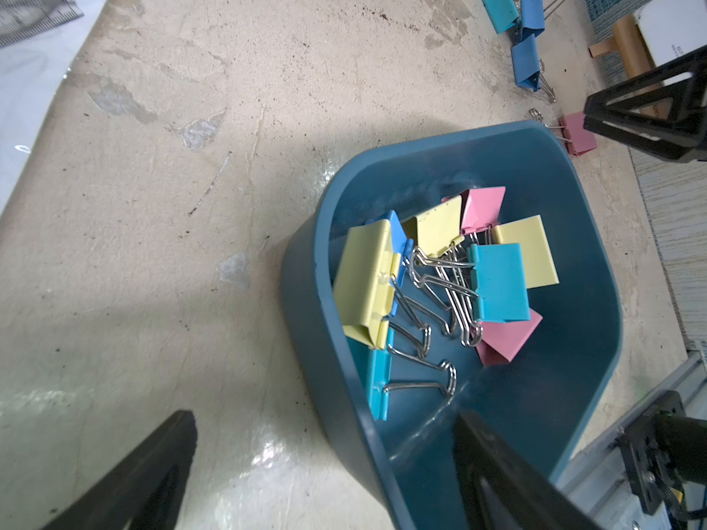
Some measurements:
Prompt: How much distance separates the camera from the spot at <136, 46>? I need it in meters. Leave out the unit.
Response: 0.133

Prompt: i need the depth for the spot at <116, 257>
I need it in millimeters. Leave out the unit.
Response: 115

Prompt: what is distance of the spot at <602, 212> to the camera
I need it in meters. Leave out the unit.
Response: 0.429

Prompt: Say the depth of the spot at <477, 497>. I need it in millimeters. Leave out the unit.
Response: 87

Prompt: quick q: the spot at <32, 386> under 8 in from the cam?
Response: yep

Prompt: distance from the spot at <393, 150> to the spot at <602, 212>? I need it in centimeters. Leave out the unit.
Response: 44.3

